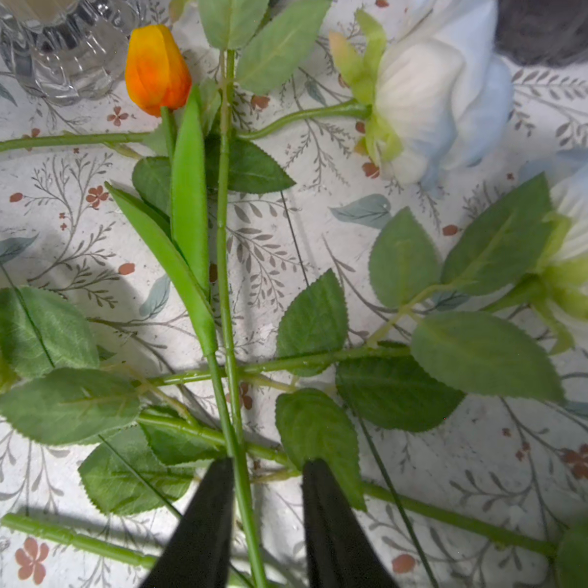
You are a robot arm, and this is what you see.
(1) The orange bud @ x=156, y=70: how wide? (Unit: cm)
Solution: 3.1
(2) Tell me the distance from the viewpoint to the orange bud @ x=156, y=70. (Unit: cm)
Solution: 17.0
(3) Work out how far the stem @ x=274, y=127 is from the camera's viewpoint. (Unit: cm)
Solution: 19.0
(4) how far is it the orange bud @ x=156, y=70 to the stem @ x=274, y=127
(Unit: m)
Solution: 0.067
